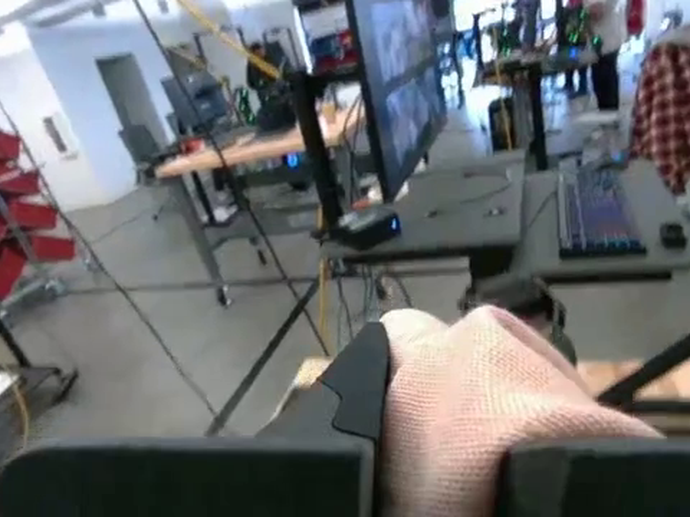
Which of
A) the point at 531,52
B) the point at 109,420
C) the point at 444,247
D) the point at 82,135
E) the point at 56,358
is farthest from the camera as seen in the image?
the point at 82,135

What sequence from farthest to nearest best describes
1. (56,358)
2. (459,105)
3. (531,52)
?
(459,105)
(531,52)
(56,358)

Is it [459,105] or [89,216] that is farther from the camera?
[89,216]

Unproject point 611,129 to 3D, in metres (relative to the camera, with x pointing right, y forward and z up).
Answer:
(2.447, 4.234, 1.180)

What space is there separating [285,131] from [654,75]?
229.1 centimetres

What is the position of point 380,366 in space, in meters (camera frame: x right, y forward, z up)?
(0.006, 0.080, -0.019)

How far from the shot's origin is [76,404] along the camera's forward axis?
2733 millimetres

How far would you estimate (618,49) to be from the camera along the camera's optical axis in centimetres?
380.1

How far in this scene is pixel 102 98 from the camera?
5429mm

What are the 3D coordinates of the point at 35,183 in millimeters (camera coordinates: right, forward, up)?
(-2789, 4179, 678)

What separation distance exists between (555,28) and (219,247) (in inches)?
134.69

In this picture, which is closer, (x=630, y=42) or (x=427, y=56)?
(x=427, y=56)

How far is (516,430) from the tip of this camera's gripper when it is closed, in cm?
5.4

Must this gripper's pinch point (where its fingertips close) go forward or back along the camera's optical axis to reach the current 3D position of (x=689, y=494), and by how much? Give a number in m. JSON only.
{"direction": "back", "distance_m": 0.075}

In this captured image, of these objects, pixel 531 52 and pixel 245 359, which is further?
pixel 531 52

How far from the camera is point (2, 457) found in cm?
243.2

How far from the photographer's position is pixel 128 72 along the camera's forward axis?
543.5cm

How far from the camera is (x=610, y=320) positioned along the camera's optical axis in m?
2.315

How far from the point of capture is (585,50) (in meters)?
3.703

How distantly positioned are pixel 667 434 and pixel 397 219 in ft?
2.219

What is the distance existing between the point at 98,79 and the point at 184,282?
3.118 meters

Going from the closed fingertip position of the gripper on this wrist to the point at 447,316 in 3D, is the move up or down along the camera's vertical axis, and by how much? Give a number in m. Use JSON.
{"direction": "down", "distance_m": 0.305}

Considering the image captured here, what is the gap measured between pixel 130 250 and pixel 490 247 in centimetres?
465.4

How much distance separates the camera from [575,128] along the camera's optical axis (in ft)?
14.616

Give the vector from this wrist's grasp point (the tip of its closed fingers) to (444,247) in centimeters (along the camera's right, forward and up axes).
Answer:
(21.0, 92.2, 4.4)

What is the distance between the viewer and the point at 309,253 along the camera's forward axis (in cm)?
379.6

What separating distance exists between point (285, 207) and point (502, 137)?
200.5 cm
